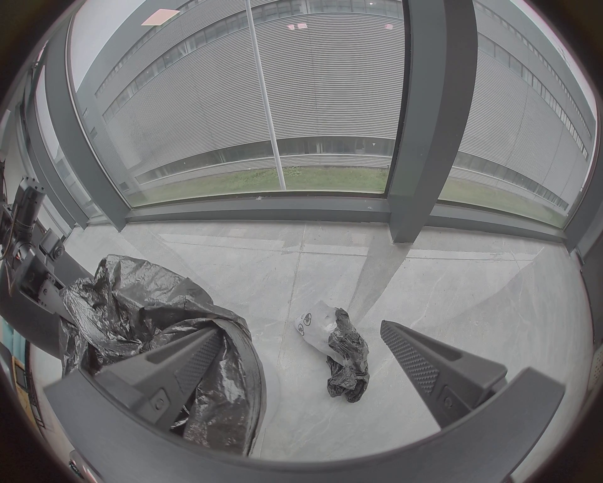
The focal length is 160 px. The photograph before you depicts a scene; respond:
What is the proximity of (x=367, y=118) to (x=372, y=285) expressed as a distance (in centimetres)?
40.6

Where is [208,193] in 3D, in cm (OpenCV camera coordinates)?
(-37.5, -19.5, 58.6)

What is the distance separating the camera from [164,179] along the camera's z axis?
1.799 feet

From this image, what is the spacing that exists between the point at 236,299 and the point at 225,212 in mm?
322

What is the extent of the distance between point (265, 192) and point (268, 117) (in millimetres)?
245

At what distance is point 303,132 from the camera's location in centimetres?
38.4

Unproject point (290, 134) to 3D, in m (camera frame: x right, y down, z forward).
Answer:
(-0.029, -0.289, 0.392)

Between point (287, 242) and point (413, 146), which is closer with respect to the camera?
point (413, 146)

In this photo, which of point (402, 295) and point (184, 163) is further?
point (184, 163)

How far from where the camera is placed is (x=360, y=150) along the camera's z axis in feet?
1.292

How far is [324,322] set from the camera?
25.9cm

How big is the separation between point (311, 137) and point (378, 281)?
0.405 meters

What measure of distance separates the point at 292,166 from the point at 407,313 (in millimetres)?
496

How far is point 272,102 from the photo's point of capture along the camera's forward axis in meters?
0.329

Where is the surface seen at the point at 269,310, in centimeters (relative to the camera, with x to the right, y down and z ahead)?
(-7.0, 15.1, 33.9)

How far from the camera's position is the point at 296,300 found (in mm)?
346

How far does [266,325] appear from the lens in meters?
0.322

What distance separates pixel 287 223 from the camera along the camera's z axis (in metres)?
0.496

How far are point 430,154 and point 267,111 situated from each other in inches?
15.31

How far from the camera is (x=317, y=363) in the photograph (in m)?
0.275

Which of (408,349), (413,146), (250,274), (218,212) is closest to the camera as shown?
(408,349)

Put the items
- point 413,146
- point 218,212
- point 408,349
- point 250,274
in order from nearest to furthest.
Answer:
1. point 408,349
2. point 413,146
3. point 250,274
4. point 218,212

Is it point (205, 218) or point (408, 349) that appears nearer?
point (408, 349)
